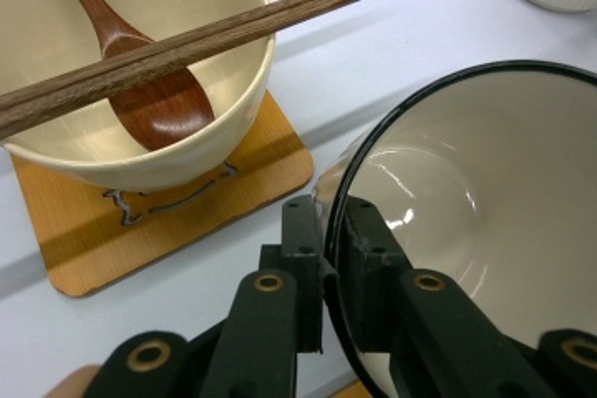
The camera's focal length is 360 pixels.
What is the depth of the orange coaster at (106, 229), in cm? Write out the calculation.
Real span ≈ 14.2 cm
Opposite edges: (36, 230), (305, 146)
Span in pixels = √((305 − 36)² + (230 − 146)²) = 282 px
Depth = focal length × real span ÷ span in pixels = 360 × 14.2 ÷ 282 = 18.1 cm
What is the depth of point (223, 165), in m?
0.19
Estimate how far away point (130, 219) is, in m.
0.18
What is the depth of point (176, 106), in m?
0.17
